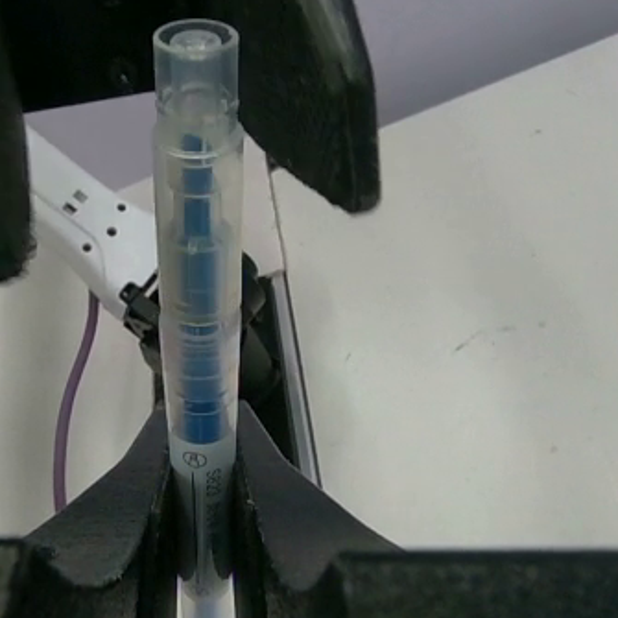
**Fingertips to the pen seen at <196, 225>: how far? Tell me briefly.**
Something like 0.082 m.

